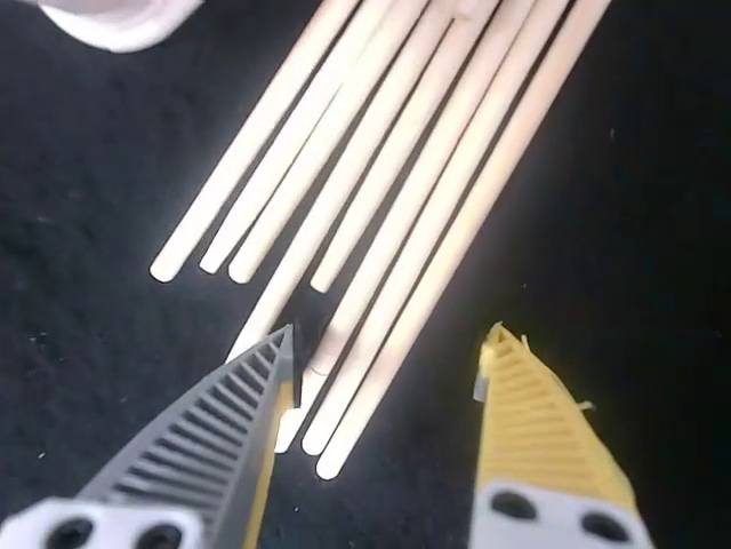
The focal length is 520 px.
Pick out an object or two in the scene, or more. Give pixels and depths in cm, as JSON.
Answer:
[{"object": "fanned chopsticks", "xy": [374, 192], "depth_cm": 12.2}]

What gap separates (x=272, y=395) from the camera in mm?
106

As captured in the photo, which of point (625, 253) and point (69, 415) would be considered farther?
point (69, 415)

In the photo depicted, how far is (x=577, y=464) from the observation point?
84mm

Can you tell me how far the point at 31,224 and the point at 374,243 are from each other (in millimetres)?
87

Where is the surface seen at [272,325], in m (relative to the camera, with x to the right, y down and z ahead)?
(-0.020, 0.015, 0.131)

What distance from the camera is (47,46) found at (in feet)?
0.41

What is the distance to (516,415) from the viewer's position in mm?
96

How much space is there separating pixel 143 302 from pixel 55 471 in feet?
0.19

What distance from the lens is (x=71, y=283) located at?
0.13m

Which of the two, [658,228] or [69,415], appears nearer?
[658,228]

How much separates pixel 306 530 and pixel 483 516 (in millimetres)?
84

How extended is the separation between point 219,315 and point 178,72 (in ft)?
0.19

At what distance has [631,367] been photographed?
12.5 centimetres

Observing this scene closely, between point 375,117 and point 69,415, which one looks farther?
point 69,415

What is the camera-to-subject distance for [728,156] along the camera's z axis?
0.11 m

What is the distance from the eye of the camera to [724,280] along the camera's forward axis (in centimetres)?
11.9

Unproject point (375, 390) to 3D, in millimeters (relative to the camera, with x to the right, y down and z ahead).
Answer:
(6, 31, 131)
